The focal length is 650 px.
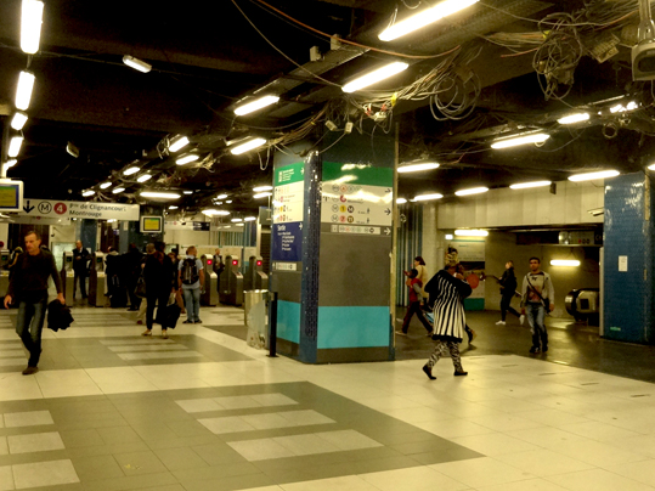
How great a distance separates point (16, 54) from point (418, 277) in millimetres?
7677

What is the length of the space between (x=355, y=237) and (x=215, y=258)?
14.1 metres

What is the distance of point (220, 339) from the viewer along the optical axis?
1148 cm

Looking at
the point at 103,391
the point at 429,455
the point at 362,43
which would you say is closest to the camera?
the point at 429,455

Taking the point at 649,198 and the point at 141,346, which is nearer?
the point at 141,346

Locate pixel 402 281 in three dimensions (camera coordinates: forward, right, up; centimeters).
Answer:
(2081, 241, -113)

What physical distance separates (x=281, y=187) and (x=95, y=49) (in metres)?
3.81

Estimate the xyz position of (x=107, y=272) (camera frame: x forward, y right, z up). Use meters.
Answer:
(17.83, -5.85, -0.71)

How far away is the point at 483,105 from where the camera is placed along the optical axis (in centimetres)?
871

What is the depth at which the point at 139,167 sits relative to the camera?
1443cm

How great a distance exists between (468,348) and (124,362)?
565cm

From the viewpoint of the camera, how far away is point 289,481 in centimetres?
434

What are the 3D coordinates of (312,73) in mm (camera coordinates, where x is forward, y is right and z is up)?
(7233, -162, 1927)

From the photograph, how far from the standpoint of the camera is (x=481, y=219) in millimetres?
17776

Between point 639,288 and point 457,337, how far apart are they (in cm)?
654

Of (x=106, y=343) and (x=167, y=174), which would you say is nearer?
(x=106, y=343)

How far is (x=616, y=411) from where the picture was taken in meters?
6.58

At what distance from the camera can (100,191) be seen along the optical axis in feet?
68.2

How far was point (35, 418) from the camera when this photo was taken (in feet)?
19.2

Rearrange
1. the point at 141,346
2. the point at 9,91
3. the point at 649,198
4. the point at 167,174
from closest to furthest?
the point at 9,91 < the point at 141,346 < the point at 649,198 < the point at 167,174

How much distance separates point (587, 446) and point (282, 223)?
589cm

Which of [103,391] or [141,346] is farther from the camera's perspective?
[141,346]

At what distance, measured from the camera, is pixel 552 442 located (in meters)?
5.38
